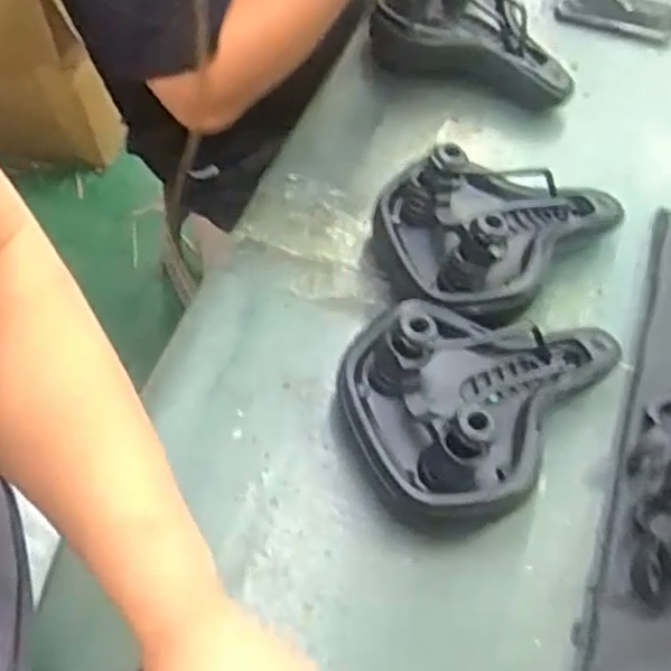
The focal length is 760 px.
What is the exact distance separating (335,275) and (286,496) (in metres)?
0.229

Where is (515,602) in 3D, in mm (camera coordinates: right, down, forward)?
(140, 208, 618)

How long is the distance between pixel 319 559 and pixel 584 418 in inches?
10.35

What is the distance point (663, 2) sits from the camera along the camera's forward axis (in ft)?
3.355

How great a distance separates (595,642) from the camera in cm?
60.2

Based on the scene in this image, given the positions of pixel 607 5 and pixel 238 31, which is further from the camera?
pixel 607 5

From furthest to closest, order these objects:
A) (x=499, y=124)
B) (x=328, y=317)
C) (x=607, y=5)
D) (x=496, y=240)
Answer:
(x=607, y=5), (x=499, y=124), (x=328, y=317), (x=496, y=240)

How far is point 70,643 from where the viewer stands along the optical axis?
23.26 inches

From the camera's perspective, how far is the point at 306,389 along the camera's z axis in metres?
0.698

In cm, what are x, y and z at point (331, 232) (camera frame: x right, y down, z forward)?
(-0.5, -10.8, 79.3)

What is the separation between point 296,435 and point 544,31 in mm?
670

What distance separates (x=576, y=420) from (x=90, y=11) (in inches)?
25.97

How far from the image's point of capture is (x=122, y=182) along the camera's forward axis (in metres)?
1.889

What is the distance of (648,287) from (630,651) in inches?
13.90

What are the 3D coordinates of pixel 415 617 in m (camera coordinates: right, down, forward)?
(0.061, 0.219, 0.613)

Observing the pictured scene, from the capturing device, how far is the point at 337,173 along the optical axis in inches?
33.33

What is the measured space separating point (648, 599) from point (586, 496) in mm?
88

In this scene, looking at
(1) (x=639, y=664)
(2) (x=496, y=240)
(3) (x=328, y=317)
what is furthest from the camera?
(3) (x=328, y=317)

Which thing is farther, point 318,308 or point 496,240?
point 318,308

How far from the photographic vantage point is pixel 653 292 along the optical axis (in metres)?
0.775

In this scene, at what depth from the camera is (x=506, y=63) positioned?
0.905 metres

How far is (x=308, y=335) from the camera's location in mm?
725

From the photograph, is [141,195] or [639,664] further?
[141,195]
